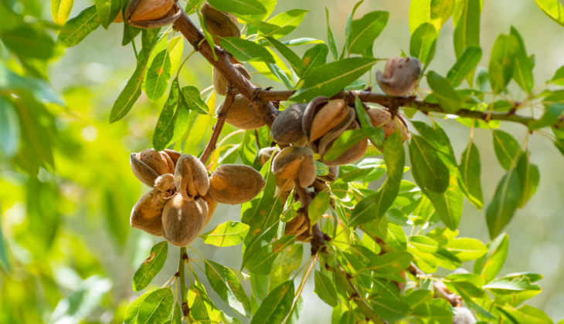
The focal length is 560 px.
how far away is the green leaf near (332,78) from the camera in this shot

About 32 centimetres.

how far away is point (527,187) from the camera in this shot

About 30 centimetres.

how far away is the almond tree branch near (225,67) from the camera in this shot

About 38 centimetres.

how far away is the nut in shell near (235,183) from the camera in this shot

About 36 centimetres.

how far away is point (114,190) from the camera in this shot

About 40 centimetres.

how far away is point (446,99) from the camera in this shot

About 29 centimetres.

